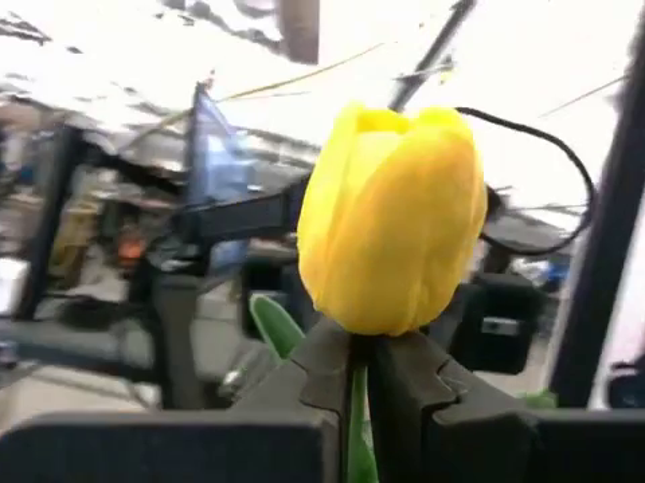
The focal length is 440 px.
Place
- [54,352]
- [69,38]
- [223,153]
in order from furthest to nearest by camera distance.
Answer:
1. [69,38]
2. [223,153]
3. [54,352]

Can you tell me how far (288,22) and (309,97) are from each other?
0.68 m

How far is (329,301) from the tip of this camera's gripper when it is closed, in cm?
2.3

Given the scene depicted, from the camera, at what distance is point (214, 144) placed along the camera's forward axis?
914mm

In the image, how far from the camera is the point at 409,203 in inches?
3.21

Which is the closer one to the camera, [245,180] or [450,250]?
[450,250]

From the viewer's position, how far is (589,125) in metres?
3.60

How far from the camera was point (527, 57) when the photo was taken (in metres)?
3.34

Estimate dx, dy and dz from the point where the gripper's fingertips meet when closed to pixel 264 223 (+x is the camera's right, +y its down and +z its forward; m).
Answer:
(-0.063, -0.037, 0.298)

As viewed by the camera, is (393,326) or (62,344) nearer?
(393,326)

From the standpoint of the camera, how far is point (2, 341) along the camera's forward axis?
2.663ft

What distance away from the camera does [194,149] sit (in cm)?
80.8

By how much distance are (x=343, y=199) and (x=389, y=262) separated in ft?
0.05

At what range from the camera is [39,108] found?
13.913ft

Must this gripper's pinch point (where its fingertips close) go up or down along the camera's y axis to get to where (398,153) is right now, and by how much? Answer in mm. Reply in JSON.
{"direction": "up", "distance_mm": 36}

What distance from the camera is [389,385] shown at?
0.243 ft

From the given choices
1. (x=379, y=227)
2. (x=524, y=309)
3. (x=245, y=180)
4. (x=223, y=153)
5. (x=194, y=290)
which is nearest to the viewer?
(x=379, y=227)

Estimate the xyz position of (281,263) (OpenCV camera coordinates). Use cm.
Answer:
(-2.6, 1.4, 27.3)

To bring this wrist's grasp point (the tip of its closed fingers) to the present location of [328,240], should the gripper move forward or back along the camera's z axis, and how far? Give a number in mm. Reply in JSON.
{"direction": "back", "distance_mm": 22}

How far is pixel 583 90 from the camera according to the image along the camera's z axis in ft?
11.36

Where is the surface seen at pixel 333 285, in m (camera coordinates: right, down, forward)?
(0.002, 0.009, 0.089)

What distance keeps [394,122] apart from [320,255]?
0.03m

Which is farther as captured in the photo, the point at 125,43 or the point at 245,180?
the point at 125,43

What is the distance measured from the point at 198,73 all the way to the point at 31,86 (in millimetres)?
1647

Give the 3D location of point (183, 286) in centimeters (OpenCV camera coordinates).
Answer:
(-16.1, 5.2, 50.1)

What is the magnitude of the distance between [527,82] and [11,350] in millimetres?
3823

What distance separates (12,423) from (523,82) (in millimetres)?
4171
